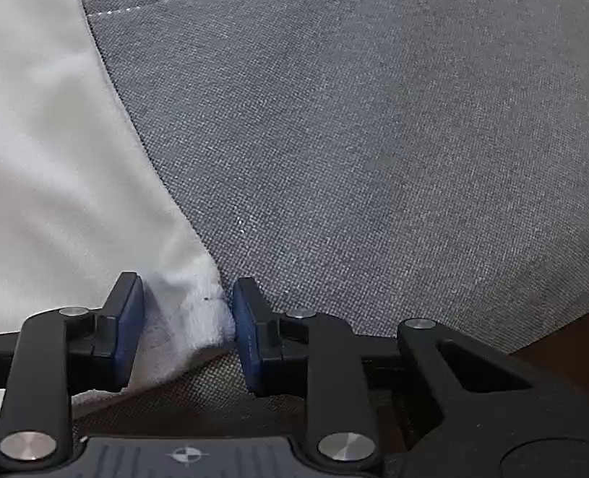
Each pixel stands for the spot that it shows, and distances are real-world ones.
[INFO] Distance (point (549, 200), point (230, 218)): 12 cm
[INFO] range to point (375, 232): 19 cm
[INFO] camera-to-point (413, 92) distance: 20 cm
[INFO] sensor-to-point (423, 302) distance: 18 cm
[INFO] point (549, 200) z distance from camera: 20 cm
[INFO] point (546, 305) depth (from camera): 19 cm
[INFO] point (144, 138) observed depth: 18 cm
